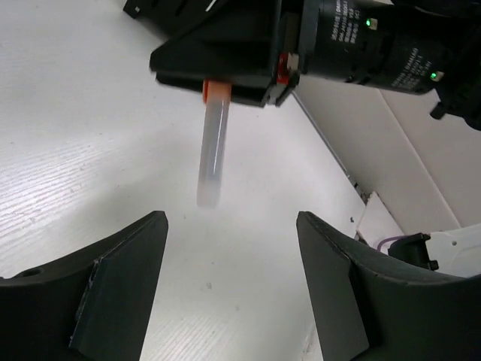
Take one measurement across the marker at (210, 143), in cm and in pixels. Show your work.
Physical size ≈ 1.5 cm
Edge pixels: (202, 143), (224, 144)
Apparent size = √((224 − 202)² + (144 − 143)²) = 22 px
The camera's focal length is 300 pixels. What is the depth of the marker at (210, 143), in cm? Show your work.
Distance = focal length × physical size ÷ apparent size = 300 × 1.5 ÷ 22 = 20.5 cm
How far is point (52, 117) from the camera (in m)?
0.292
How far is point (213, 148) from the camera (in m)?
0.203
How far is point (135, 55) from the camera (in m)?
0.401
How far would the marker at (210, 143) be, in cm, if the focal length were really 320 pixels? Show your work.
Distance = focal length × physical size ÷ apparent size = 320 × 1.5 ÷ 22 = 21.8 cm
